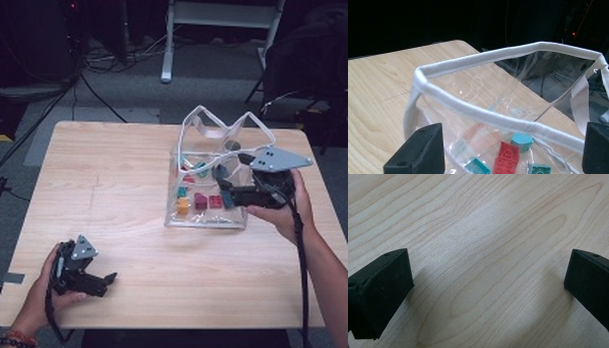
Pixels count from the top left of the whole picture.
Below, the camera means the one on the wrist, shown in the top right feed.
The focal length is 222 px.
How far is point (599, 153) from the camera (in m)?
0.09
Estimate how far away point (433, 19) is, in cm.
145.1
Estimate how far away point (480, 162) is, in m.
0.33
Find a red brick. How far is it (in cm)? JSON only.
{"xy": [506, 163], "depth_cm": 34.6}
